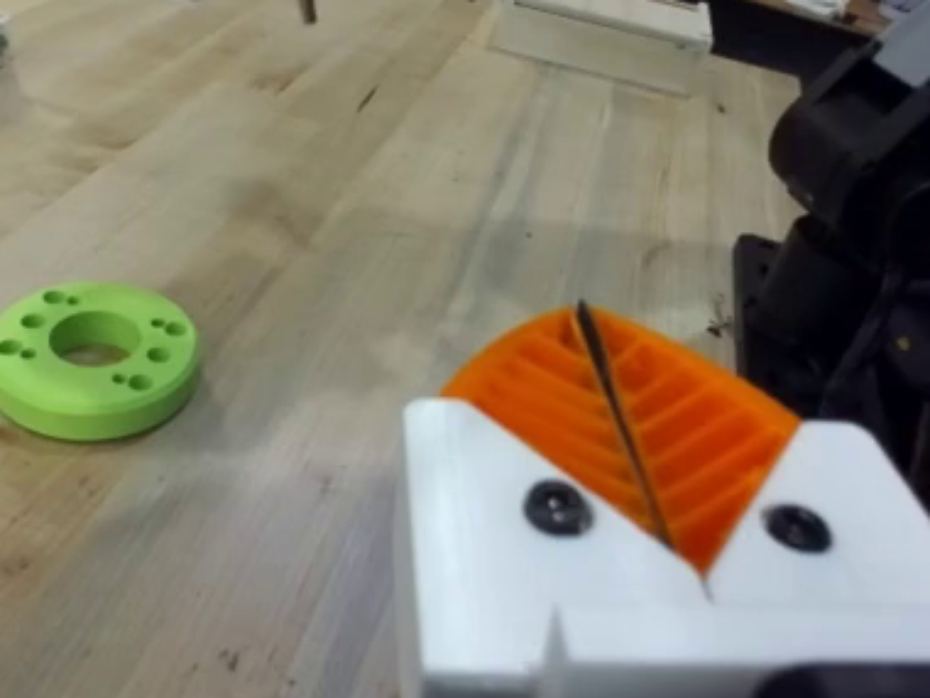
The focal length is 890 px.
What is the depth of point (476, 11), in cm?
93.2
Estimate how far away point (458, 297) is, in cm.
49.8
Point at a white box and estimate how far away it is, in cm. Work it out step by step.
Location: (605, 20)
Edges: (500, 4), (705, 53)
Size in the image = sqrt((705 - 500)**2 + (53 - 4)**2) = 211 px
Physical size ~ 19.3 cm
Distance = focal length * physical size / size in the image = 890 * 19.3 / 211 = 81.4 cm
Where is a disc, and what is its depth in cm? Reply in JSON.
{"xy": [91, 358], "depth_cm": 40.5}
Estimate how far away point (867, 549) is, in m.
0.111
